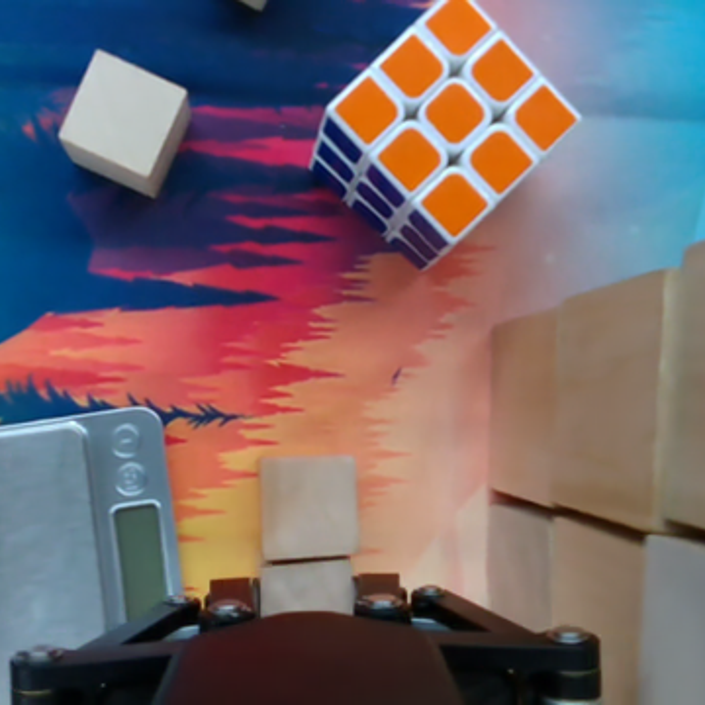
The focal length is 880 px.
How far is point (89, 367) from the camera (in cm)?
29.9
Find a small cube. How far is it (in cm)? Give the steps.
Position in the image: (310, 510)
Opposite edges: (306, 456), (312, 556)
Size in pixels = sqrt((312 - 306)^2 + (556 - 456)^2) = 100 px
Actual size: about 3.1 cm
Depth = focal length * actual size / size in pixels = 880 * 3.1 / 100 = 27.3 cm
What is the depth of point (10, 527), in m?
0.28
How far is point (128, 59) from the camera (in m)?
0.30
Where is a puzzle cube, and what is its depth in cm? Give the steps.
Position in the image: (449, 118)
Opposite edges: (356, 212), (518, 50)
Size in pixels = sqrt((518 - 356)^2 + (212 - 50)^2) = 229 px
Actual size: about 7.2 cm
Depth = focal length * actual size / size in pixels = 880 * 7.2 / 229 = 27.7 cm
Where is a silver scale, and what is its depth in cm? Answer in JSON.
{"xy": [40, 498], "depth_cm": 28.3}
